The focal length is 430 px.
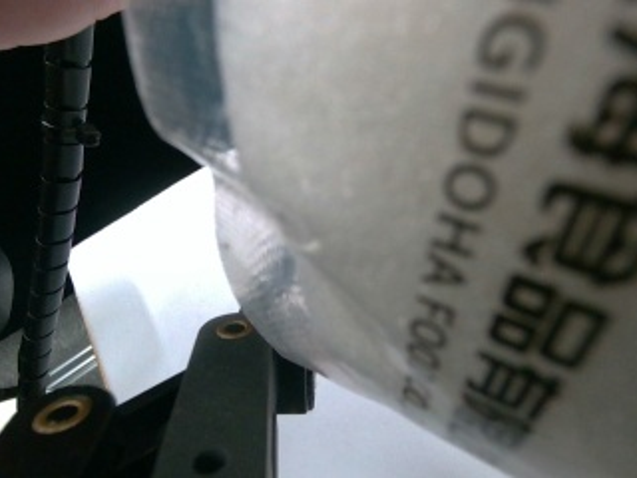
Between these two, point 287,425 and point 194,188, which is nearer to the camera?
point 287,425

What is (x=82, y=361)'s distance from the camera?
117.6 cm

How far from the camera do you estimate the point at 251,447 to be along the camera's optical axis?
66mm

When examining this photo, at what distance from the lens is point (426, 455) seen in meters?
0.181

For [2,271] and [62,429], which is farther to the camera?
[2,271]

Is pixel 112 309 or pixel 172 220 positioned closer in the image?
pixel 112 309

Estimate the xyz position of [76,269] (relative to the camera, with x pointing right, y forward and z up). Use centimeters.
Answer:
(-18.4, 33.8, -2.4)

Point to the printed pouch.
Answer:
(474, 200)

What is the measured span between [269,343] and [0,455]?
0.150ft

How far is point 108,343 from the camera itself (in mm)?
280

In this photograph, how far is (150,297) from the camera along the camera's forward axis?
295 mm

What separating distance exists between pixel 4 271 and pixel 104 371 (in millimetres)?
79

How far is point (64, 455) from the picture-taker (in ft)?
0.211

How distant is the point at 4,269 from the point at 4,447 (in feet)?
0.685

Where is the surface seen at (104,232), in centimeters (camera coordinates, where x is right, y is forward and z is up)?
(-17.3, 35.8, 0.6)

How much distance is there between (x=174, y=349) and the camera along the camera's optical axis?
260 mm

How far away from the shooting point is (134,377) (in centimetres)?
25.6

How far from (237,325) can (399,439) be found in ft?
0.411
